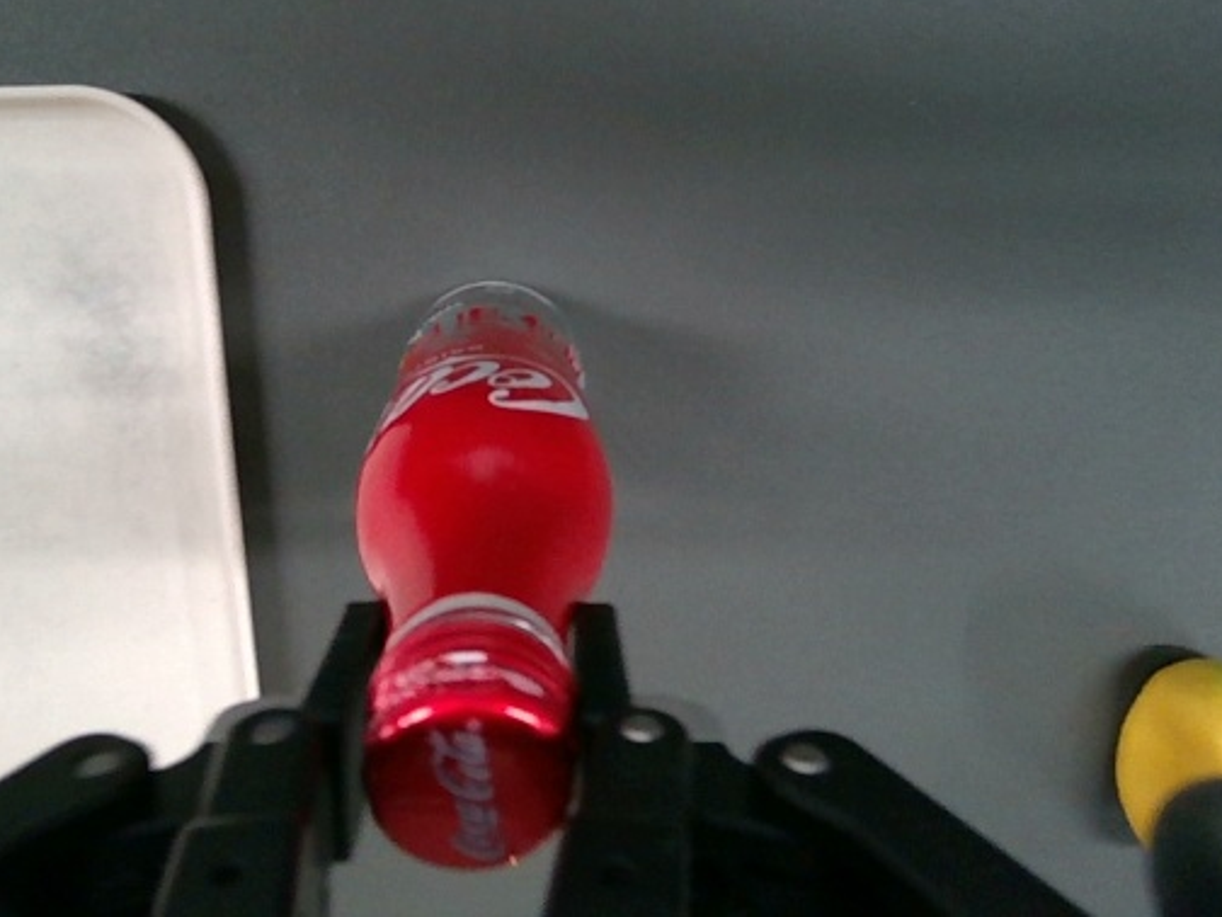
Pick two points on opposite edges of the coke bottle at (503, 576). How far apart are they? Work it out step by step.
Actual size ~ 4.0 cm
Edge pixels: (367, 576), (597, 576)
Size in the image = 597 - 367 = 230 px
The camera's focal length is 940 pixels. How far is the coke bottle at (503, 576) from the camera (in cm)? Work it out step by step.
Depth = focal length * actual size / size in the image = 940 * 4.0 / 230 = 16.3 cm
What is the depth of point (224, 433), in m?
0.275
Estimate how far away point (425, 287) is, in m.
0.273
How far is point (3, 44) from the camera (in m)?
0.250
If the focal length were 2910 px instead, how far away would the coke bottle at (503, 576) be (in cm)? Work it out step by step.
Depth = focal length * actual size / size in the image = 2910 * 4.0 / 230 = 50.6 cm
